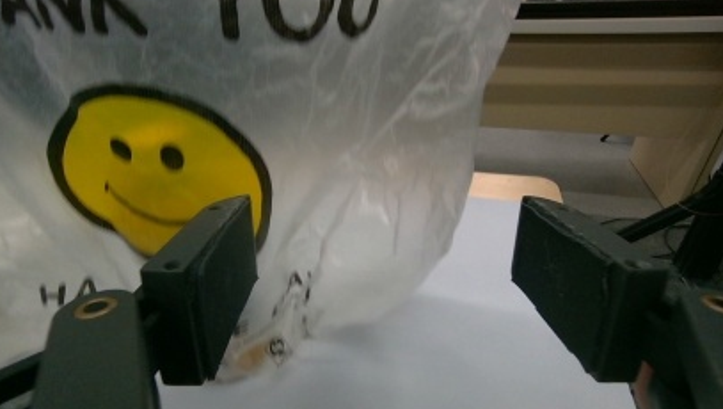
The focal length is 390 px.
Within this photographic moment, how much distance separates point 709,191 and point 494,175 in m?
0.999

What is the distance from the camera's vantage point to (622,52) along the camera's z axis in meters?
1.295

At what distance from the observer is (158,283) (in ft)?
0.234

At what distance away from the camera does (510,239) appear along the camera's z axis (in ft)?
1.201

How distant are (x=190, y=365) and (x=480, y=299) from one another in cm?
26.3

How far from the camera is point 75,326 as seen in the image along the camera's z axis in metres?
0.065

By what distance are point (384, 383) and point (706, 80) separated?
163.1 centimetres

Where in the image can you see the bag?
[343, 128]

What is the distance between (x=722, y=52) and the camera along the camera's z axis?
1.232 m

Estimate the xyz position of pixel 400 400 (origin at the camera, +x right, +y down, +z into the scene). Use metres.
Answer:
(0.024, 0.121, 0.236)

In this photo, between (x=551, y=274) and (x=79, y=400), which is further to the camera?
(x=551, y=274)

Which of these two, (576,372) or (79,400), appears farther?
(576,372)

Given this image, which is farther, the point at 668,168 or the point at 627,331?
the point at 668,168

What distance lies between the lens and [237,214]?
0.097 m

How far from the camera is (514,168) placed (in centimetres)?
199.9

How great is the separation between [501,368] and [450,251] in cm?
12.2

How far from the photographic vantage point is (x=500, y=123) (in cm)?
152.0

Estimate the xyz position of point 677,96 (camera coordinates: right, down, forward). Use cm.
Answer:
(110.1, -37.4, 133.1)
